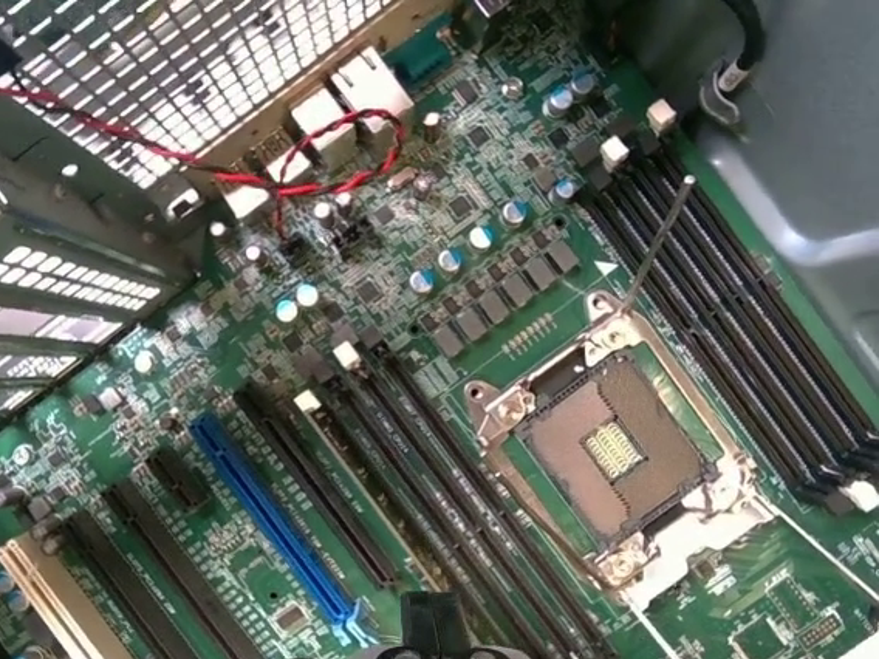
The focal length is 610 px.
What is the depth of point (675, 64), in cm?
20.7
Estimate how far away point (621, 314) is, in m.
0.219
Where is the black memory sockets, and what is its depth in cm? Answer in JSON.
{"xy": [461, 512], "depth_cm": 22.2}
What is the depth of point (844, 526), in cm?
22.5
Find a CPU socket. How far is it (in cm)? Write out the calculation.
Pixel: (612, 450)
Edges: (527, 512), (702, 392)
Span in pixels = sqrt((702 - 527)^2 + (512 - 392)^2) = 212 px
Real span: about 7.8 cm
Distance from the camera = focal length * real span / span in pixels = 610 * 7.8 / 212 = 22.4 cm
